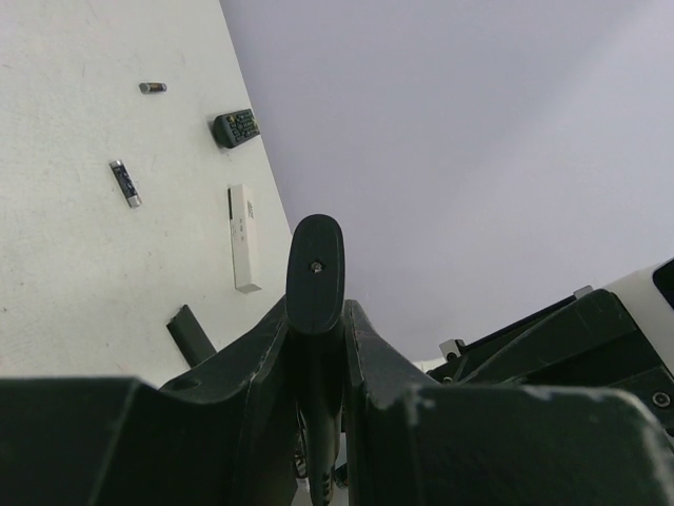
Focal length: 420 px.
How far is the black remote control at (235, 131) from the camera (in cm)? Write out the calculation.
Real size ≈ 4.5 cm
Endpoints: (229, 113), (239, 143)
Size in the image = √((239 − 229)² + (143 − 113)²) = 32 px
Depth = focal length × real size / size in the image = 420 × 4.5 / 32 = 59.1 cm
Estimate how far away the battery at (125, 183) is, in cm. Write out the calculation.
Real size ≈ 4.3 cm
Endpoints: (115, 161), (137, 207)
Size in the image = √((137 − 115)² + (207 − 161)²) = 51 px
Depth = focal length × real size / size in the image = 420 × 4.3 / 51 = 35.4 cm
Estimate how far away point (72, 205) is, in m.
0.309
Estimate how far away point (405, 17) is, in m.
0.746
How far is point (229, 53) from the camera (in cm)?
73.3
